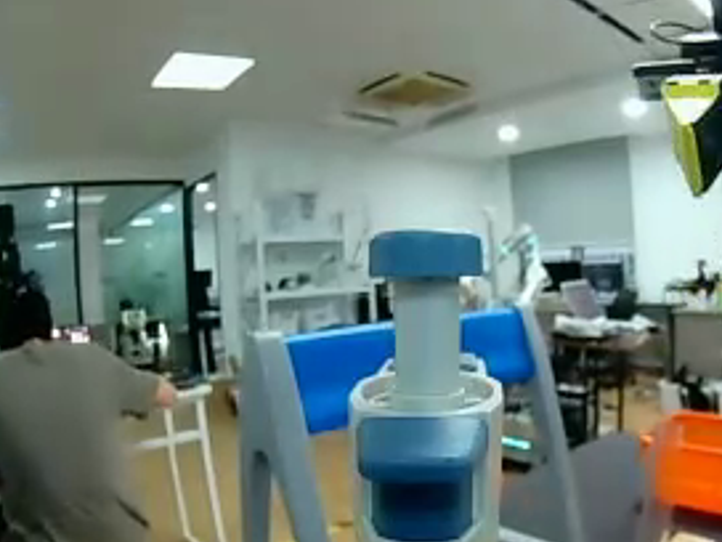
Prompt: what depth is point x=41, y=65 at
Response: About 312.4 cm

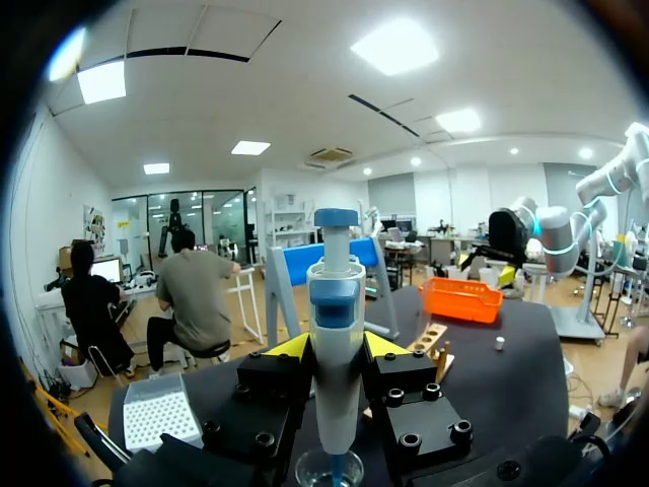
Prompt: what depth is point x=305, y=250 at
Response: About 40.4 cm

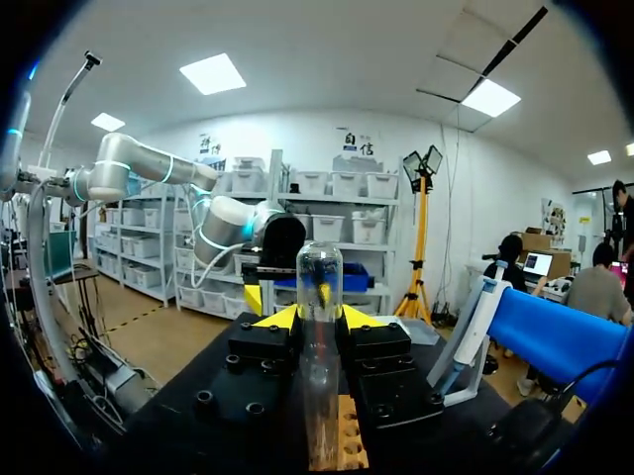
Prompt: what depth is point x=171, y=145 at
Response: About 250.4 cm

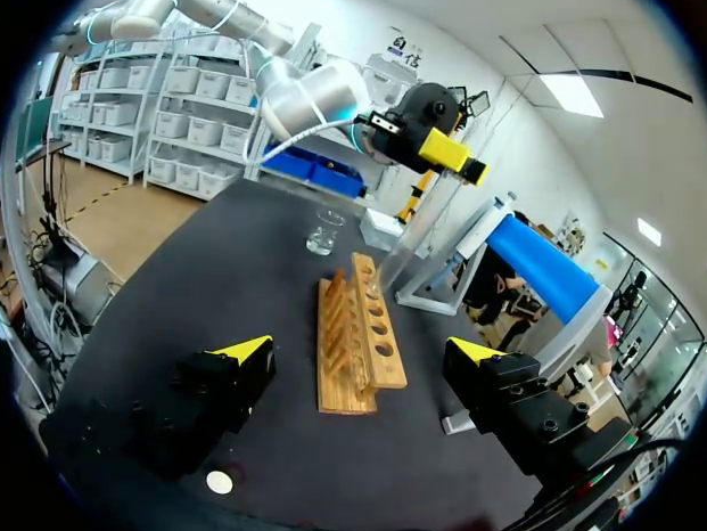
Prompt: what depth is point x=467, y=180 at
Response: About 17.4 cm

